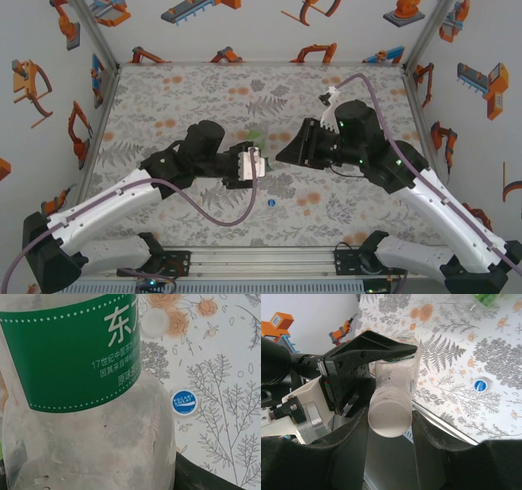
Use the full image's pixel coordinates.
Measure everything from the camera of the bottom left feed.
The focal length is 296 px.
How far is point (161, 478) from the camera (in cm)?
9.1
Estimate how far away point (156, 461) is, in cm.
8.8
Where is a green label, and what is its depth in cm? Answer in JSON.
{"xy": [75, 350], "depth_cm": 6.4}
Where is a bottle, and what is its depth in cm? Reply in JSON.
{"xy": [83, 451], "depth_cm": 8.0}
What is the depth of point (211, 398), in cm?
31.9
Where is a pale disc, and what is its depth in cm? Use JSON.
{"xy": [153, 322], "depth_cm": 35.2}
